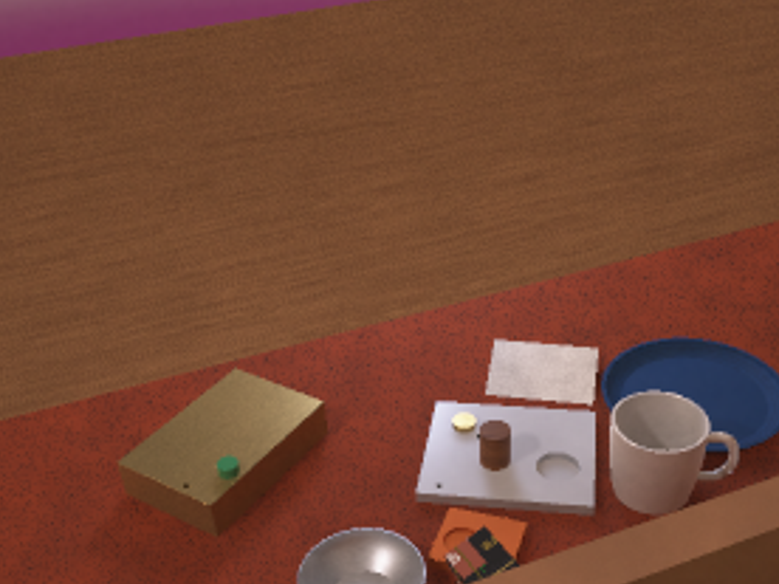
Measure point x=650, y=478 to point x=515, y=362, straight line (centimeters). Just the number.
27.1
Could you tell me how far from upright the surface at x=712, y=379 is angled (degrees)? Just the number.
90
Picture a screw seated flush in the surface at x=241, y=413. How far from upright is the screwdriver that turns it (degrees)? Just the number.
0
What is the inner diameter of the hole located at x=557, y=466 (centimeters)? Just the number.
4.5
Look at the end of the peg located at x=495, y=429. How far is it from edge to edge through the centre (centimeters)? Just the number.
3.2
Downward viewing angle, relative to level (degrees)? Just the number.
32
